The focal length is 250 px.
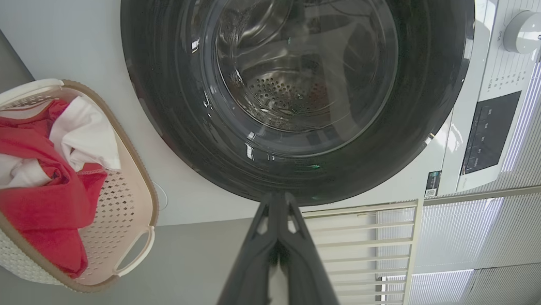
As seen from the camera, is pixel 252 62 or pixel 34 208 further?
pixel 252 62

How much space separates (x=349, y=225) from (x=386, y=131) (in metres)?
1.68

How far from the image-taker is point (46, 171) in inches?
13.77

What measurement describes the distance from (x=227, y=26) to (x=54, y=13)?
10.49 inches

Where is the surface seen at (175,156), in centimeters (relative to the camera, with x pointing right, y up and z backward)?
(-19.3, -1.0, -52.7)

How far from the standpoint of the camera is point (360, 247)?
6.414ft

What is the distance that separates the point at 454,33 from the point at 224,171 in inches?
16.47

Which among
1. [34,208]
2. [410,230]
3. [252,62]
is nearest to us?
[34,208]

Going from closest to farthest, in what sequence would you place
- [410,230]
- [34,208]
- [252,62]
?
1. [34,208]
2. [252,62]
3. [410,230]

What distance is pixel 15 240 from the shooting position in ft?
0.97

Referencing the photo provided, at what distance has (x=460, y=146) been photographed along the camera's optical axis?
1.497 ft

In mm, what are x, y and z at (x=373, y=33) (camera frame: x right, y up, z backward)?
(158, 181, -386)

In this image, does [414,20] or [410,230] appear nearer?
[414,20]

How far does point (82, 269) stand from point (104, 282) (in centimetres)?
7.1

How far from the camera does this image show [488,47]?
1.213ft

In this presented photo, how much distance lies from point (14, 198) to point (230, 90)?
1.139 ft

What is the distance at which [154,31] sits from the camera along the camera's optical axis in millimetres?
380

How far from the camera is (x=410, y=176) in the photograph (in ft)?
1.64

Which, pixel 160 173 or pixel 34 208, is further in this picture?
pixel 160 173

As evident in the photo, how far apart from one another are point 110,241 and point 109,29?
14.80 inches

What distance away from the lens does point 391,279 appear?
2155mm

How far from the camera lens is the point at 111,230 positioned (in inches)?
20.22

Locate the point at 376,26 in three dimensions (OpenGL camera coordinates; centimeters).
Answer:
(15.9, 18.8, -37.9)
